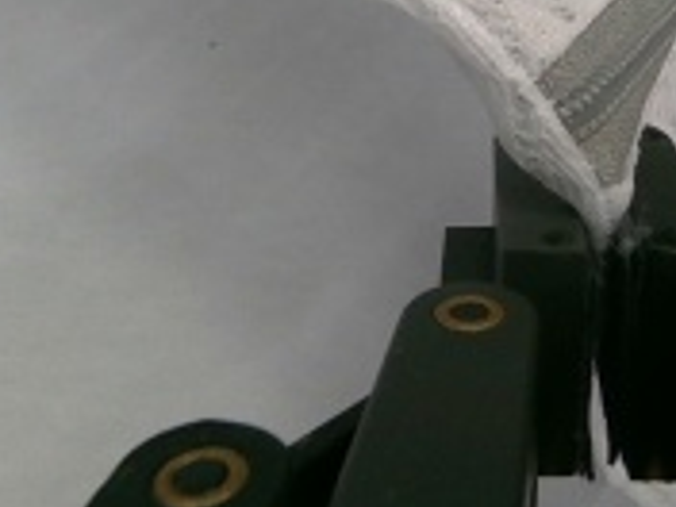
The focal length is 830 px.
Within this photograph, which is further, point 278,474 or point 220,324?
point 220,324

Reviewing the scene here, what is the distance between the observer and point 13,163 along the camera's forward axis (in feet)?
0.395

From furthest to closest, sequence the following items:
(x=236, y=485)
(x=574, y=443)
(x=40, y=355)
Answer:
(x=40, y=355)
(x=574, y=443)
(x=236, y=485)

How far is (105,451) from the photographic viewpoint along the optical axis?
117 millimetres

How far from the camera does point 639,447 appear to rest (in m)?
0.082

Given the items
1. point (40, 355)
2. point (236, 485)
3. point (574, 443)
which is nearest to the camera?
point (236, 485)

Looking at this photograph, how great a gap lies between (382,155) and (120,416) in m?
0.053

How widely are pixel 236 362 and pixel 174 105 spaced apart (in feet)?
0.126

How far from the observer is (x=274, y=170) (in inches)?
5.05

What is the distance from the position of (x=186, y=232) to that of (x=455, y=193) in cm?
4.0

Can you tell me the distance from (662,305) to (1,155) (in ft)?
0.292

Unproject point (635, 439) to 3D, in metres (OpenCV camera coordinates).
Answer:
(0.030, 0.019, 0.082)

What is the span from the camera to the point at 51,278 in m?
0.119

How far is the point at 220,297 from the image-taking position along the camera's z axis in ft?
0.404

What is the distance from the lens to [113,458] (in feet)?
0.383

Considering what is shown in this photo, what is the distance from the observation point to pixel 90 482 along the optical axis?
0.116m

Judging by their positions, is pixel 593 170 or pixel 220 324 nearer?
pixel 593 170

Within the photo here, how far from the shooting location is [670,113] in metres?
0.147

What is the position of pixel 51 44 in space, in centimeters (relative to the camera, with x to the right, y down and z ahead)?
(-4.0, -3.0, 12.4)

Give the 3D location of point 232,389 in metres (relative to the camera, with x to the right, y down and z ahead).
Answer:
(-0.014, 0.018, 0.121)

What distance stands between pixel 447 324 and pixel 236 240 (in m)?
0.058

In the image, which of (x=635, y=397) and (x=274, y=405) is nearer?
(x=635, y=397)

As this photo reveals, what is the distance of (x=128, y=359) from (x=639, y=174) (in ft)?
0.234
